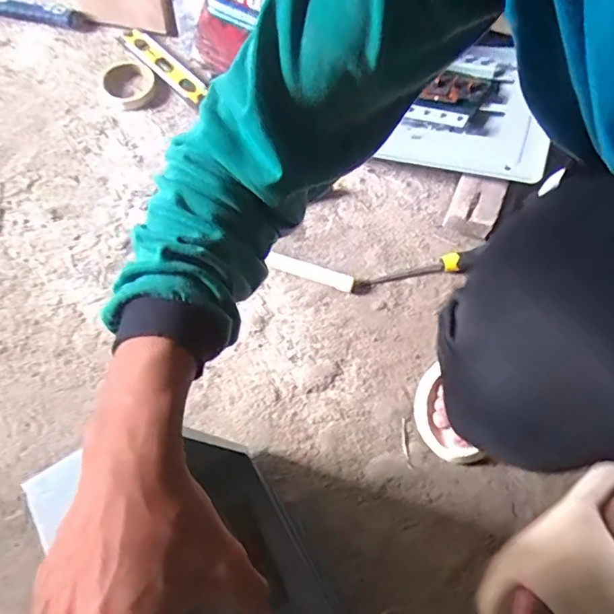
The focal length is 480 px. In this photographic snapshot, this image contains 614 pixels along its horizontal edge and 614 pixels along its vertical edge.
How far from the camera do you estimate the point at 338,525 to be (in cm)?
54.8

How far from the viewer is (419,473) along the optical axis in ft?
1.87

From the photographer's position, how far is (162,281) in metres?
0.27

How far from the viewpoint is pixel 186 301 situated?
0.893ft

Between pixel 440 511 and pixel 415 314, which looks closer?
pixel 440 511

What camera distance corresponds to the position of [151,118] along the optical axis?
762mm

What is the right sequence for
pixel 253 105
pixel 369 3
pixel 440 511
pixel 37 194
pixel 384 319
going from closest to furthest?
pixel 369 3 → pixel 253 105 → pixel 440 511 → pixel 384 319 → pixel 37 194

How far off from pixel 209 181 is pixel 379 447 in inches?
16.01

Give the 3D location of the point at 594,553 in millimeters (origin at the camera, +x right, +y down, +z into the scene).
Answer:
(271, 233, 454)

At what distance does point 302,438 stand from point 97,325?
1.019 feet

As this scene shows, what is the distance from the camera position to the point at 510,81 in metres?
0.74

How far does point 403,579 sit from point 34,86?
0.90m

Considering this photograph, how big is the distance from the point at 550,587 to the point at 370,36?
49.9 centimetres

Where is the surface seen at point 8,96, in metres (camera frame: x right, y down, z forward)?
(-0.489, -0.345, 0.787)

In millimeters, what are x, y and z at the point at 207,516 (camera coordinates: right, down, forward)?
(-49, 104, 237)

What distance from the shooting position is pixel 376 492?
1.849ft

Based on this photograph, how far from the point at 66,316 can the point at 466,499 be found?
0.56 meters

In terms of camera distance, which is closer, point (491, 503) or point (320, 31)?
point (320, 31)

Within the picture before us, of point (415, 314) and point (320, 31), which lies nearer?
point (320, 31)

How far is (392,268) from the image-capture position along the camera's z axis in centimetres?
67.8

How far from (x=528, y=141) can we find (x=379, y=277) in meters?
0.28

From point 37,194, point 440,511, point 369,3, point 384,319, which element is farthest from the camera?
point 37,194

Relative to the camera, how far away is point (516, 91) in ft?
2.40
